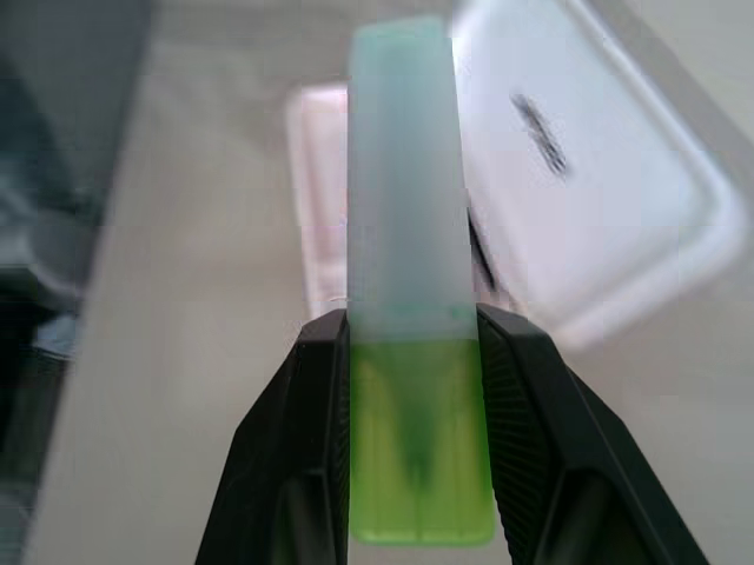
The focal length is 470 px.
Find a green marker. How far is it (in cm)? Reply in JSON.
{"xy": [420, 459], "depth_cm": 8.3}
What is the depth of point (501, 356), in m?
0.075
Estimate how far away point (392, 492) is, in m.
0.083
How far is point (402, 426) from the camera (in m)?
0.084
